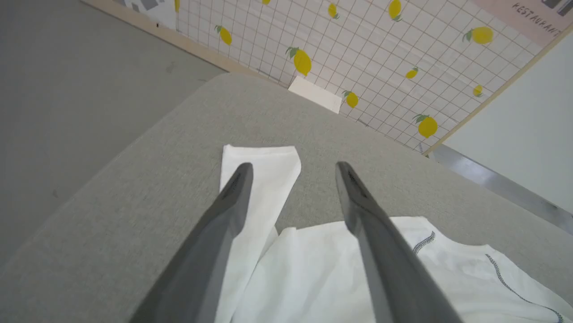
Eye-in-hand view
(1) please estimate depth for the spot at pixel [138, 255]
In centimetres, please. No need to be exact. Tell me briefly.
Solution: The camera is separated from the spot at pixel [138, 255] by 21 cm.
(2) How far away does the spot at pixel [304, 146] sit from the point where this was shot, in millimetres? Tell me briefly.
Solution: The spot at pixel [304, 146] is at a depth of 364 mm.
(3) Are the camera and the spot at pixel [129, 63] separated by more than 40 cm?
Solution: yep
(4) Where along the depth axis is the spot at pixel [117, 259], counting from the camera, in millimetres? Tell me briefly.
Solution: Seen from the camera, the spot at pixel [117, 259] lies at a depth of 199 mm.
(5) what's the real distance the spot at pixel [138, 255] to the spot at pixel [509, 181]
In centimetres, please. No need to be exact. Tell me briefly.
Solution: Going straight from the spot at pixel [138, 255] to the spot at pixel [509, 181] covers 167 cm.
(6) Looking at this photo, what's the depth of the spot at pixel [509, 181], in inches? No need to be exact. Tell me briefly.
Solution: In this image, the depth of the spot at pixel [509, 181] is roughly 46 in.
